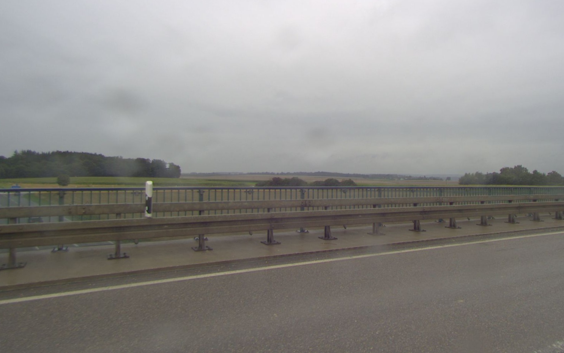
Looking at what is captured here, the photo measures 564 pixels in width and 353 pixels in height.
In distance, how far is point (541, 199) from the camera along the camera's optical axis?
11164 millimetres

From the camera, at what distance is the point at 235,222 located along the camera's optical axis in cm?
675

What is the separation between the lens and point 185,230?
20.8ft

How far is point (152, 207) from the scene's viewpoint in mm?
6317

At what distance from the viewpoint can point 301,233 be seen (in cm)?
794

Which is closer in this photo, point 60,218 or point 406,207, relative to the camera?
point 60,218

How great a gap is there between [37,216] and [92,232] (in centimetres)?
128

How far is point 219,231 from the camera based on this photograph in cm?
780

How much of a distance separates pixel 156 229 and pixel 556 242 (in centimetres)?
790

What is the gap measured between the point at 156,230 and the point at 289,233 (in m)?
2.81

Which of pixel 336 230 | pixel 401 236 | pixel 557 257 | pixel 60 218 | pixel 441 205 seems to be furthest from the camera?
pixel 441 205

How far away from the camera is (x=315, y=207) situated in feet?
28.9

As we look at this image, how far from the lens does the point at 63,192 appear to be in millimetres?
6540

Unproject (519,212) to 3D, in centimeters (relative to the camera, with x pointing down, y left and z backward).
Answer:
(118, -810, -1227)

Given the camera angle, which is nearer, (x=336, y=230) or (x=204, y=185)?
(x=204, y=185)

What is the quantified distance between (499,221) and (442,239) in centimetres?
351

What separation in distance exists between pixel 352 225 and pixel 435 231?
1890 mm

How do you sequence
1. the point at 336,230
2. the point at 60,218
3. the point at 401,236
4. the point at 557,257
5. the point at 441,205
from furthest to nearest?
the point at 441,205, the point at 336,230, the point at 401,236, the point at 557,257, the point at 60,218

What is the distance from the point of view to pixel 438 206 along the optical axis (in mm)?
9268

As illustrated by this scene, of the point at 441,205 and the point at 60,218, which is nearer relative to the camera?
the point at 60,218

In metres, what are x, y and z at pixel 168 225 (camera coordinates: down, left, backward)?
(0.76, 1.83, -6.22)

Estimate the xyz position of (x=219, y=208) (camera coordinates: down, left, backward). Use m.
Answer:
(0.63, 1.26, -7.71)

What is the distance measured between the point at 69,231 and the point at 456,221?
898 centimetres
